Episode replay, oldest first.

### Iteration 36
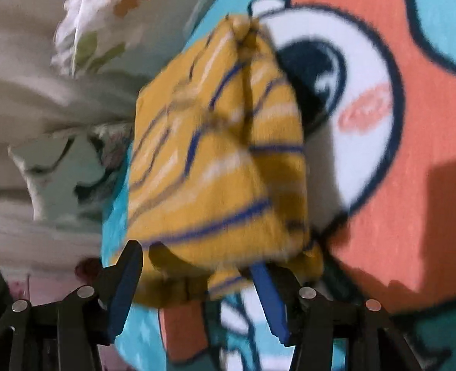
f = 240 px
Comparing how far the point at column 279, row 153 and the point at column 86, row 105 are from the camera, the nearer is the point at column 279, row 153.
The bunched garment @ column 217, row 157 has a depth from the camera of 112mm.
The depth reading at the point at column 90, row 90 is 370mm.

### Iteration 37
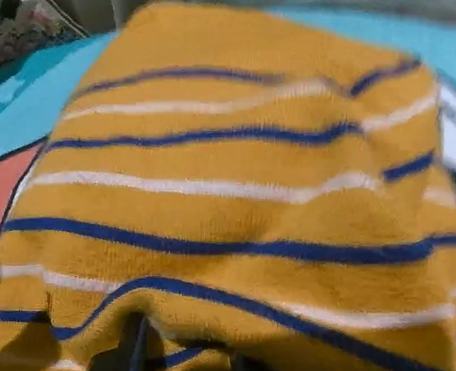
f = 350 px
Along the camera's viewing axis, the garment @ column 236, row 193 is 109mm out.
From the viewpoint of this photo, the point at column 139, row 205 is 118mm away.
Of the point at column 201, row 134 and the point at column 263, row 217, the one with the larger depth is the point at column 201, row 134.
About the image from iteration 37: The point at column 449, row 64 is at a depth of 221mm.
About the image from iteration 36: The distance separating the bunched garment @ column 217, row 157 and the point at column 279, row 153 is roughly 31mm.
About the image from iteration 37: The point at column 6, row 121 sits 291mm from the camera.
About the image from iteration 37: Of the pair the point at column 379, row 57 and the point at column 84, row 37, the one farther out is the point at column 84, row 37.
